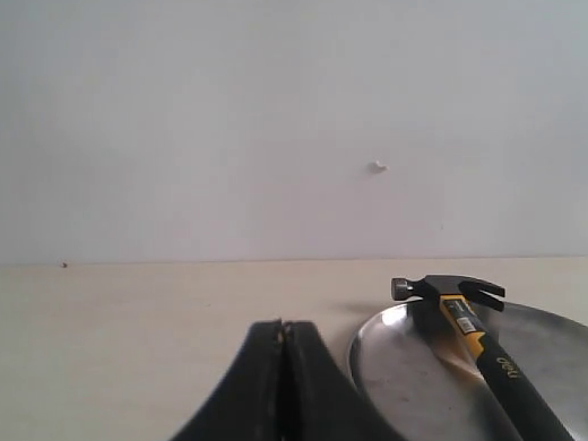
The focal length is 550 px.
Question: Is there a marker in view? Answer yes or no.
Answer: No.

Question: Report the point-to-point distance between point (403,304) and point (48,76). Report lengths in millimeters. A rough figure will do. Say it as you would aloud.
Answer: Four hundred fifty-four millimetres.

